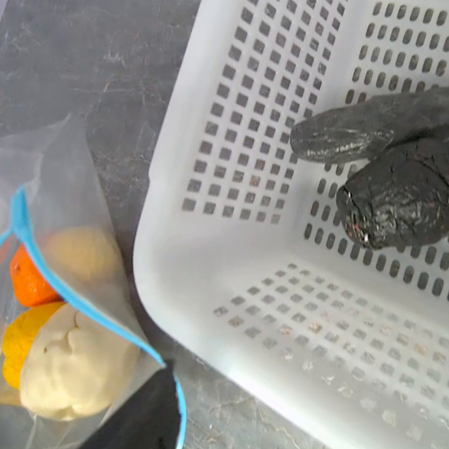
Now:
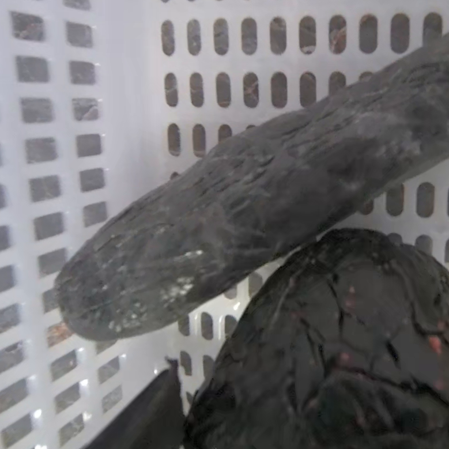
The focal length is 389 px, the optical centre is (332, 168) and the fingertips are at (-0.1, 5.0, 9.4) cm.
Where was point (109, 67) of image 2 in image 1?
[334, 56]
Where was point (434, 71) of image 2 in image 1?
out of view
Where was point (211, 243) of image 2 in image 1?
[366, 129]
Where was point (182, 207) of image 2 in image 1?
[357, 112]
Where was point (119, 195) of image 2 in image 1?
[318, 112]
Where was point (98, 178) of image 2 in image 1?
[314, 99]
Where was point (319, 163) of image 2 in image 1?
[420, 110]
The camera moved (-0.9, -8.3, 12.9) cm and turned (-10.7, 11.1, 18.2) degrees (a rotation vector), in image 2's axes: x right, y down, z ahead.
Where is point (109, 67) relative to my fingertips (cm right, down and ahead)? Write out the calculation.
Same point in image 1: (334, 56)
Lens distortion: small
Corrected for the turn = (334, 56) rotated by (10.7, -11.1, -18.2) degrees = (205, -13)
Parallax in x = 205 - 109 = 96 px
Pixels from centre = 205 - 332 = -127 px
Depth = (focal length · move right - pixels from centre · move ahead) / parallax = (389 · (-0.9) - (-127) · 12.9) / 96 = (-350.1 - (-1638.3)) / 96 = 1288.2 / 96 = 13.4 cm
Right of the camera ≈ -7.7 cm
Down from the camera ≈ -3.3 cm
Offset = (right, down, depth) - fingertips = (-7.7, -3.3, 13.4) - (-0.1, 5.0, 9.4) = (-7.6, -8.3, 4.0) cm
Between the fingers? no
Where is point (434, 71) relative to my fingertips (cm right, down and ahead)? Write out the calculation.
Same point in image 1: out of view, so can't triangulate
Estimated depth ≈ 9.3 cm
Right of the camera = (x - centre x) · depth / focal length = (434 - 332) · 9.3 / 389 = 2.4 cm
Down from the camera = (y - centre y) · depth / focal length = (71 - 168) · 9.3 / 389 = -2.3 cm
Offset = (right, down, depth) - fingertips = (2.4, -2.3, 9.3) - (-0.1, 5.0, 9.4) = (2.5, -7.3, -0.1) cm
Between the fingers? no
